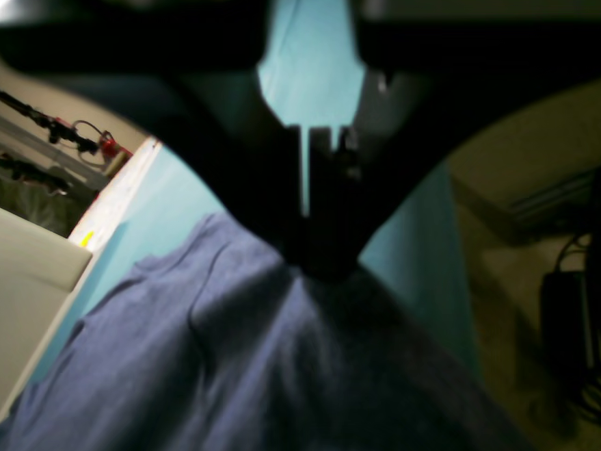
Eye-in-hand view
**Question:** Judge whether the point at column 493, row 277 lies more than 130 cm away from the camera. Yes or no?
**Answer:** no

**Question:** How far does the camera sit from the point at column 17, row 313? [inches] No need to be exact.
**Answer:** Roughly 27 in.

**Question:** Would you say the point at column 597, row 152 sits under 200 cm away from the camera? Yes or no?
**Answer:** yes

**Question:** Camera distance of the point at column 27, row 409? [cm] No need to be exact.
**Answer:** It's 43 cm away.

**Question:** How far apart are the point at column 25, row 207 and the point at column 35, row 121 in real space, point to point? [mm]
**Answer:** They're about 403 mm apart.

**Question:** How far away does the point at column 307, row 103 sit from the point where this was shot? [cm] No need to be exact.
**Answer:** The camera is 34 cm from the point at column 307, row 103.

